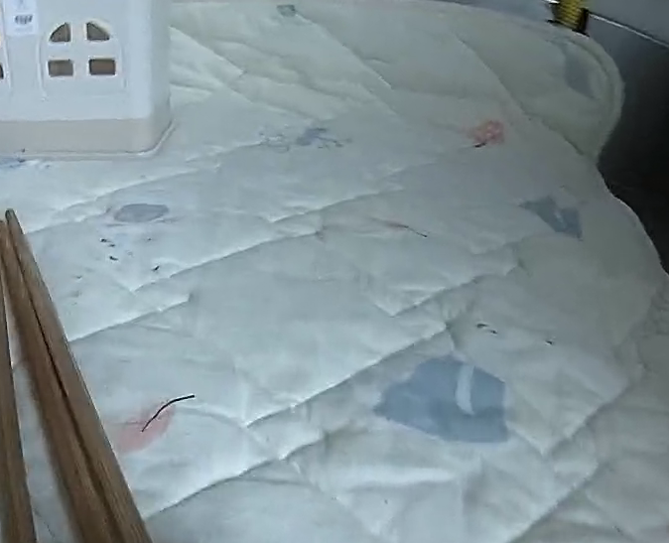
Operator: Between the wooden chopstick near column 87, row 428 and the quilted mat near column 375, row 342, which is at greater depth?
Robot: the quilted mat
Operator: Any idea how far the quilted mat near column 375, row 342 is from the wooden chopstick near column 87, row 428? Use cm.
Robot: 10.3 cm
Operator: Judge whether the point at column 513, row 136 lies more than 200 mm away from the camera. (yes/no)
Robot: yes
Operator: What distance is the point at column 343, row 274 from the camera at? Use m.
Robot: 0.246 m
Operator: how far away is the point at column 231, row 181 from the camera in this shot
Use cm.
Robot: 30.3 cm
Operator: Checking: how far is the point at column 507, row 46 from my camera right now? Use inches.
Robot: 15.0 in
